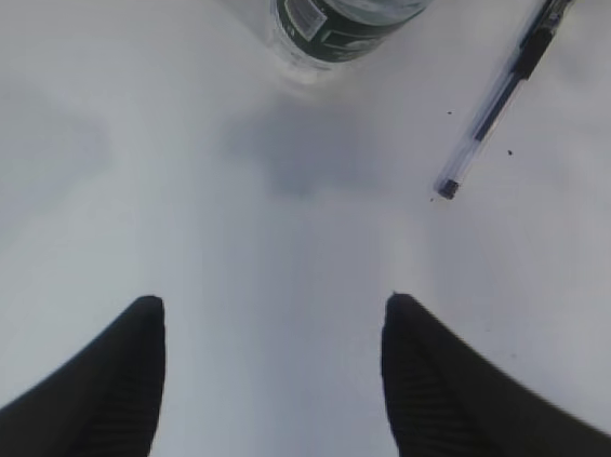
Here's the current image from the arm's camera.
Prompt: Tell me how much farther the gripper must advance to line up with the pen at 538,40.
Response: roughly 8.6 in

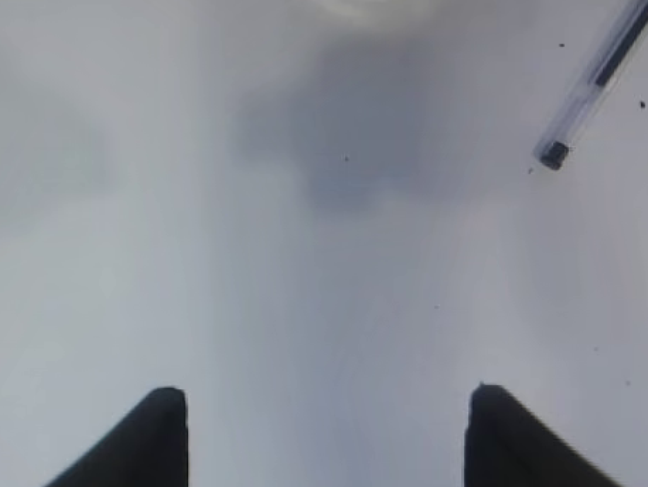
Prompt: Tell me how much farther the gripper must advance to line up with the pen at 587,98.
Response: roughly 7.4 in

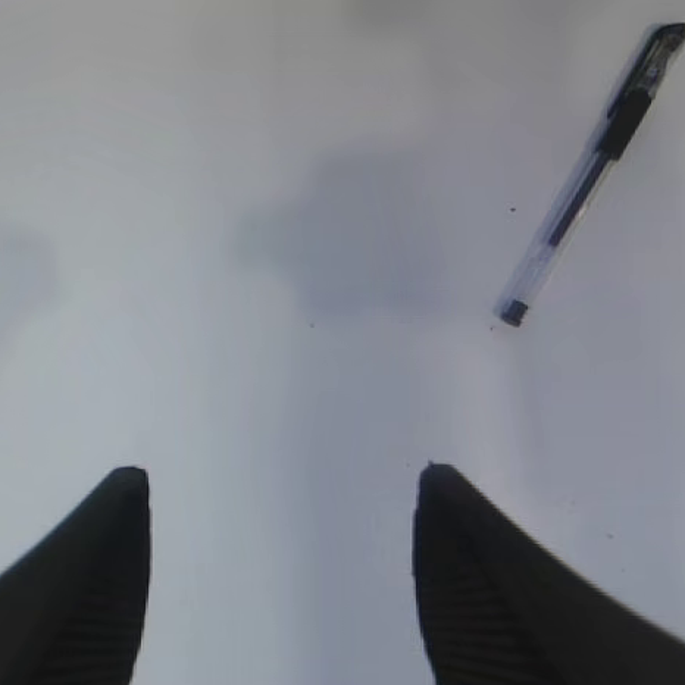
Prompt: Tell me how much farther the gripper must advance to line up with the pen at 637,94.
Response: roughly 8.7 in

